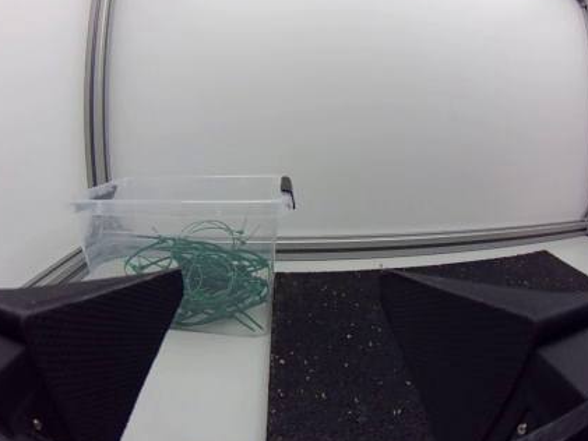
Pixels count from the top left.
The point at column 235, row 311 closer than the point at column 454, row 13? Write 1 for yes and 0 for no.
=> 1
Estimate the camera's range to the point at column 158, row 90. (in inches) Round it.
=> 22 inches
How far does the camera sit from the point at column 282, row 380? (in inches) Round it.
=> 11 inches
Report the depth value at the point at column 245, row 363. (in inches) Round it.
=> 13 inches
